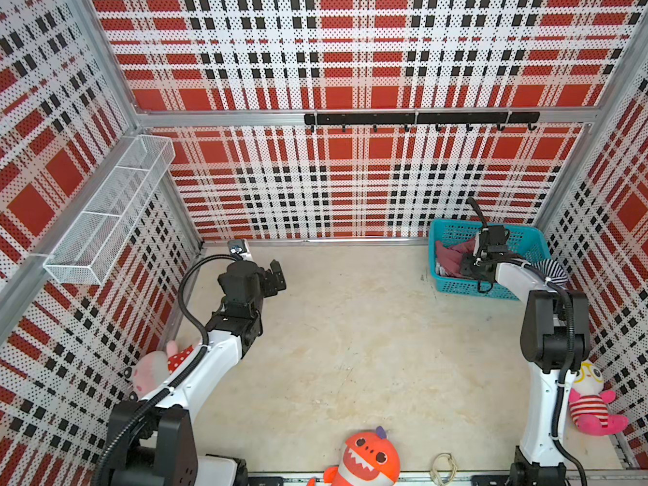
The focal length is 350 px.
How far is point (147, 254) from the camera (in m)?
0.99
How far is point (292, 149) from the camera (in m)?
1.01
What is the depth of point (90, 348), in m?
0.77
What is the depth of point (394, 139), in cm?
98.8
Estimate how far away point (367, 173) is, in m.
1.08
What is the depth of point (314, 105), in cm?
91.0
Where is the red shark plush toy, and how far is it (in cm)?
(373, 453), 72.2 cm
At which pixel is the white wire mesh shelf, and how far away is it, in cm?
(86, 254), 69.8 cm
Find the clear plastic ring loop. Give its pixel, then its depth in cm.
(445, 454), 79.7 cm
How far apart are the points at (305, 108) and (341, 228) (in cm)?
45.8
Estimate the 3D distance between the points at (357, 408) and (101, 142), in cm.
86.6
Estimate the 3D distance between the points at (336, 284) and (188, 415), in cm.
72.4
